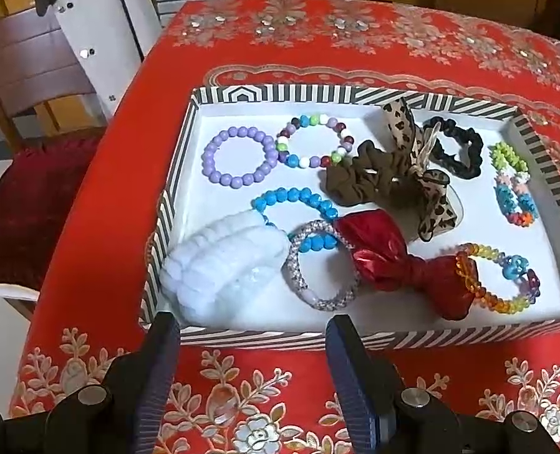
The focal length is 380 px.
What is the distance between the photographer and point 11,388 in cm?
85.8

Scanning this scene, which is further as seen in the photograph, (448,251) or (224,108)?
(224,108)

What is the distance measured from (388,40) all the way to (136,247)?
1.378ft

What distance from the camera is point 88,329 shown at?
236 mm

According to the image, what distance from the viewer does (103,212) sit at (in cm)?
29.5

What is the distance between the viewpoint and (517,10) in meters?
0.790

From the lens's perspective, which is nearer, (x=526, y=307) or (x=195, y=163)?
(x=526, y=307)

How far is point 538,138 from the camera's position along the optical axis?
0.992ft

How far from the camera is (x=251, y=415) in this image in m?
0.208

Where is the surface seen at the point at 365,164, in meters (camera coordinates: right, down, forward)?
(0.066, -0.049, 0.292)

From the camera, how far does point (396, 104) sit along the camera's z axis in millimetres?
316

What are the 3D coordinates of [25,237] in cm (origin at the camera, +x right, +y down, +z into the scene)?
(-51.2, 2.0, 65.4)

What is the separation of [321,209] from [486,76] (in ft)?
1.115

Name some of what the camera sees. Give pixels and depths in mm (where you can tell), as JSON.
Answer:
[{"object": "blue bead bracelet", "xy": [295, 196]}, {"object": "purple bead bracelet", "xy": [239, 157]}, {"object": "striped-rim white tray", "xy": [368, 339]}, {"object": "red bow", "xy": [406, 266], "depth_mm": 240}, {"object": "rainbow bead bracelet", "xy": [502, 278]}, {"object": "white fluffy band", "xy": [222, 260]}]

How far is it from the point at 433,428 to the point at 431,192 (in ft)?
0.706

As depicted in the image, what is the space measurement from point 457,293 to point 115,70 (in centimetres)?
80.9

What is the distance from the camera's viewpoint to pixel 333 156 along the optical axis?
1.039ft
